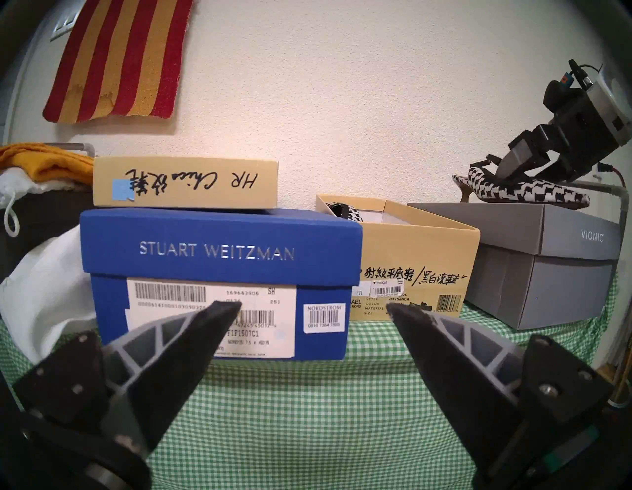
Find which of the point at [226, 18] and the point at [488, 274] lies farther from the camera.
point at [226, 18]
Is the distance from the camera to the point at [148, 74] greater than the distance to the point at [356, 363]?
Yes
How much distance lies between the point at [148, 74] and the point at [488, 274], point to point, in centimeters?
64.8
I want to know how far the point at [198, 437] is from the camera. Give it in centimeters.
19.8
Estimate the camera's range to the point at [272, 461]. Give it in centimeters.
21.0
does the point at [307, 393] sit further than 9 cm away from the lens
Yes
